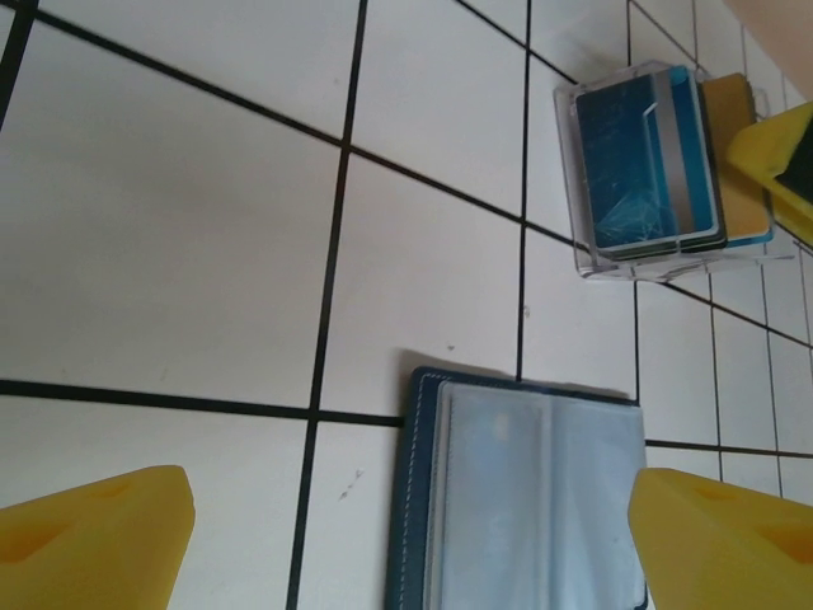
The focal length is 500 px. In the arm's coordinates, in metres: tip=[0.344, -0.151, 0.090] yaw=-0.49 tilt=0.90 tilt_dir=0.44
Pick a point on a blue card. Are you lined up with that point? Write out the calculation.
Blue card: pixel (635, 160)
Going straight down, the gripper lands at: (255, 461)
Gap right in the picture ≈ 0.175 m
Gap up in the picture ≈ 0.143 m
Picture right, in the arm's axes = (cos(yaw), sin(yaw)) = (cos(-0.49), sin(-0.49)) = (0.882, -0.471)
Picture up, in the arm's axes = (-sin(yaw), cos(yaw)) = (0.471, 0.882)
Move = gap right · picture right + gap up · picture up = 0.175 · (0.882, -0.471) + 0.143 · (0.471, 0.882) = (0.222, 0.044) m
New position = tip + move = (0.344, -0.151) + (0.222, 0.044) = (0.566, -0.107) m
Distance to move = √(0.222² + 0.044²) = 0.226 m
Lined up (within 0.02 m)? 0.226 ≥ 0.02, so no
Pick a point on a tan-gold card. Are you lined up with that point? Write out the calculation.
Tan-gold card: pixel (731, 103)
Going straight down, the gripper lands at: (255, 461)
Gap right in the picture ≈ 0.204 m
Gap up in the picture ≈ 0.169 m
Picture right, in the arm's axes = (cos(yaw), sin(yaw)) = (cos(-0.49), sin(-0.49)) = (0.882, -0.471)
Picture up, in the arm's axes = (-sin(yaw), cos(yaw)) = (0.471, 0.882)
Move = gap right · picture right + gap up · picture up = 0.204 · (0.882, -0.471) + 0.169 · (0.471, 0.882) = (0.260, 0.053) m
New position = tip + move = (0.344, -0.151) + (0.260, 0.053) = (0.604, -0.098) m
Distance to move = √(0.260² + 0.053²) = 0.265 m
Lined up (within 0.02 m)? 0.265 ≥ 0.02, so no
